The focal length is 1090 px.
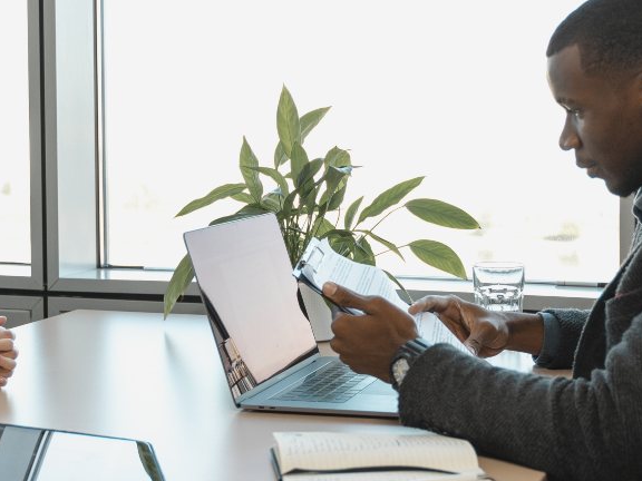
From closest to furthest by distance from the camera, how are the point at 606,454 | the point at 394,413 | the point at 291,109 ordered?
the point at 606,454
the point at 394,413
the point at 291,109

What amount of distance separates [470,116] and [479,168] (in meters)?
0.12

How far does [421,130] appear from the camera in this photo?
8.44 ft

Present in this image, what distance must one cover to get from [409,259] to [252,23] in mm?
701

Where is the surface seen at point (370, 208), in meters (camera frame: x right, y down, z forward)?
(0.09, -0.06, 2.10)

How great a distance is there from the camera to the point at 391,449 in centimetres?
118

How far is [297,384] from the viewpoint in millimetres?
1628

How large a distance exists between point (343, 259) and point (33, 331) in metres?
0.64

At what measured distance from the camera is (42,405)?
58.2 inches

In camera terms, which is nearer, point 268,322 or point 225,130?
point 268,322

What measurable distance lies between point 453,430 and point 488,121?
138cm

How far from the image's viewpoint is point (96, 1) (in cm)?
285

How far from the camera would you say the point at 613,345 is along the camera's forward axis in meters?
1.33

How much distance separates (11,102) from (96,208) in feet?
1.19

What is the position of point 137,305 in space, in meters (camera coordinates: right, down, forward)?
(-0.45, 0.16, 2.66)

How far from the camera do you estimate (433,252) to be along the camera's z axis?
7.06ft

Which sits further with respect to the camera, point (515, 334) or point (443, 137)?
point (443, 137)

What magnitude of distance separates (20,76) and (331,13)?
86 centimetres

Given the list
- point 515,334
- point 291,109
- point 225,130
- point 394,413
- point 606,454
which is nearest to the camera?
point 606,454

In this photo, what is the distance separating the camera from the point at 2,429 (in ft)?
3.79

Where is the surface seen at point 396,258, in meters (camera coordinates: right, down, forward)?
(0.18, 0.04, 2.67)

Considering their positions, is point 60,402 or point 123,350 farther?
point 123,350

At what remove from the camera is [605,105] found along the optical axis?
4.43ft
